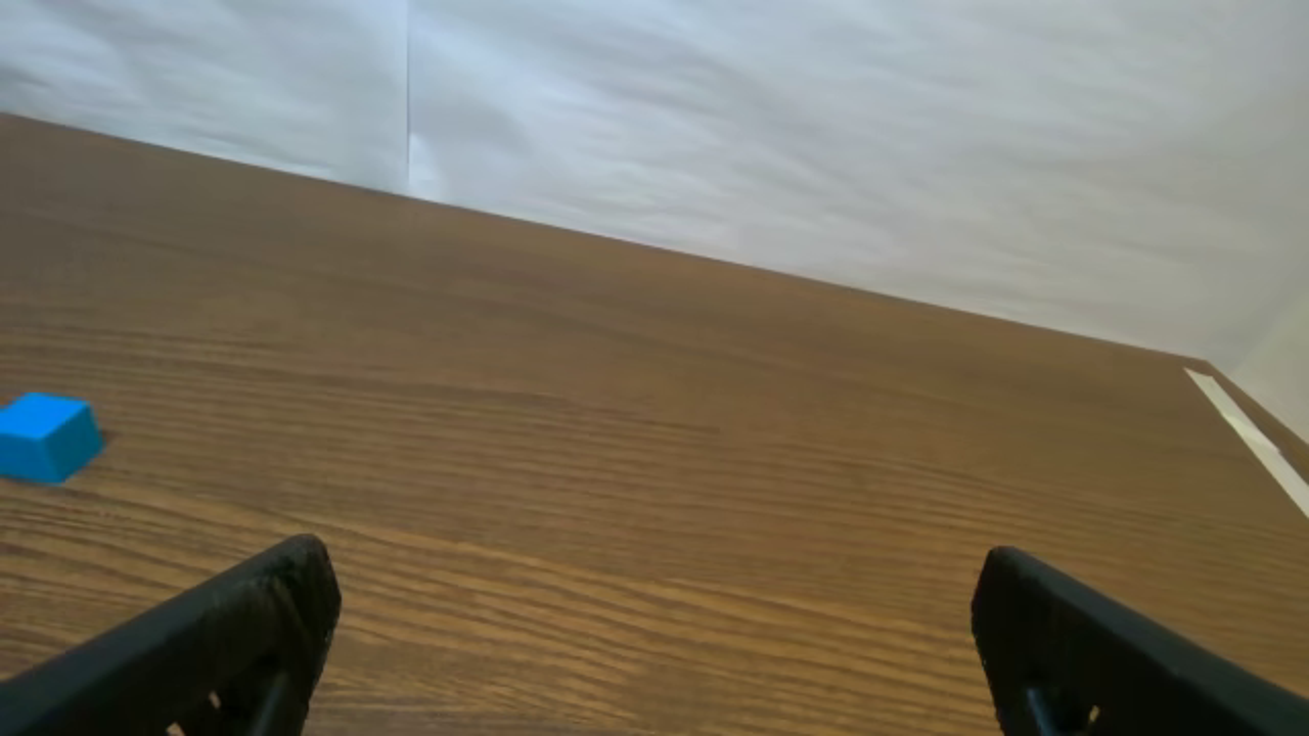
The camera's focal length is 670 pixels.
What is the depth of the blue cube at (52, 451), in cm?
29.7
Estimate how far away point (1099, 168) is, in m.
0.56
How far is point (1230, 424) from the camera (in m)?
0.56
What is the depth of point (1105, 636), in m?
0.07
